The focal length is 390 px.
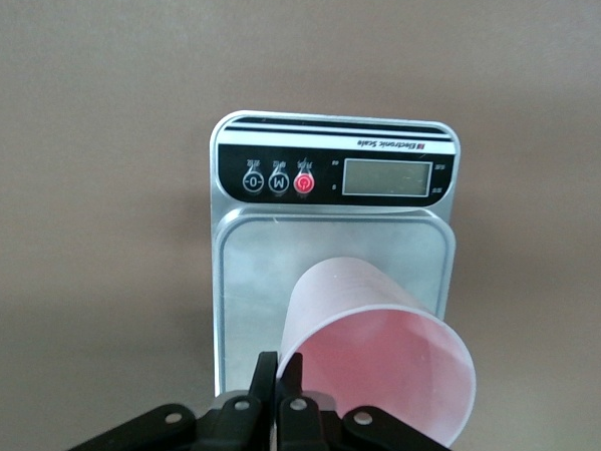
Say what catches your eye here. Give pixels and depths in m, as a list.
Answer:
- pink cup (381, 356): 0.192 m
- kitchen scale (242, 287): 0.227 m

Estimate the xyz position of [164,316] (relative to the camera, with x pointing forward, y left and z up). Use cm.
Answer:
(26.0, 9.1, -6.1)

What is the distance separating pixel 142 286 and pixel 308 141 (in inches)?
5.55

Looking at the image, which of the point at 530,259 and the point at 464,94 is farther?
the point at 530,259

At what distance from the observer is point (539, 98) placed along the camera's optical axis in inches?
10.02

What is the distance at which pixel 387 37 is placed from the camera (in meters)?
0.23

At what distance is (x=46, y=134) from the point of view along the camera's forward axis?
21.9 cm

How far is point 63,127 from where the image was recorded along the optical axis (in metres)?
0.22

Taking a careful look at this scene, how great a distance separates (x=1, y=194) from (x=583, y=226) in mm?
390

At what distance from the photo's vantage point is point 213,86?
8.85 inches

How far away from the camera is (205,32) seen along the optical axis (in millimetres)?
216

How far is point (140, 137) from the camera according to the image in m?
0.23

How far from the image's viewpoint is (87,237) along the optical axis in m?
0.24

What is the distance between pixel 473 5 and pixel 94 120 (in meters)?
0.23

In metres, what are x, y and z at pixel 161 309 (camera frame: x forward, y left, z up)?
(0.258, 0.093, -0.056)

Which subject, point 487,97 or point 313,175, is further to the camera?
point 487,97

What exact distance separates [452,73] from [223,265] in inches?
7.22
